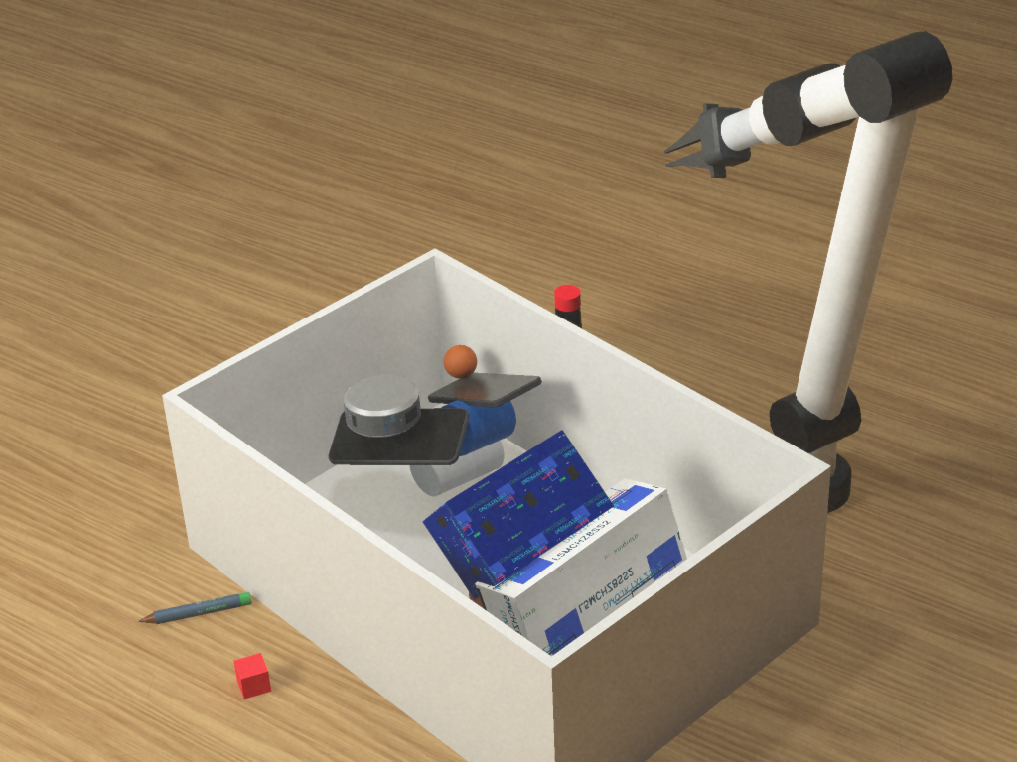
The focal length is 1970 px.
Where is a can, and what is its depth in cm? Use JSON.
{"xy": [381, 406], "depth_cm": 218.2}
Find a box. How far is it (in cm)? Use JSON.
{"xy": [517, 513], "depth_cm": 198.1}
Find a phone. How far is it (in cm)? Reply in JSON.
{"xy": [406, 446], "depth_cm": 220.7}
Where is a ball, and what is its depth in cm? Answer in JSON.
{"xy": [460, 361], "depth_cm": 230.9}
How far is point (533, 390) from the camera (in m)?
2.32
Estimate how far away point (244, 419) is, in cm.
223.5
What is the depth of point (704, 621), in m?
1.95
